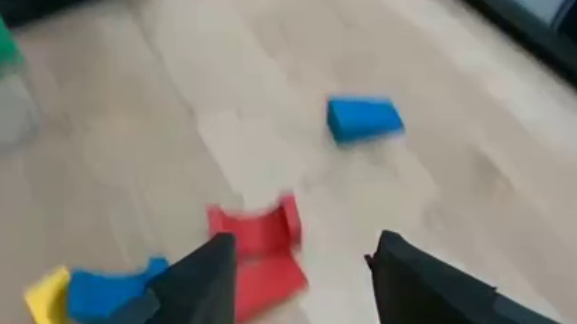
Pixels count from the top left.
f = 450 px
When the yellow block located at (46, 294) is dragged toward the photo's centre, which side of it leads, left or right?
right
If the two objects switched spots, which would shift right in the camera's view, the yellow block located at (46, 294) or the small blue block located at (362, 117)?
the yellow block
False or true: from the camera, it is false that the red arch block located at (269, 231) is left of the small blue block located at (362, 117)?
false
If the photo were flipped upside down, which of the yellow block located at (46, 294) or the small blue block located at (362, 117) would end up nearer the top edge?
the yellow block
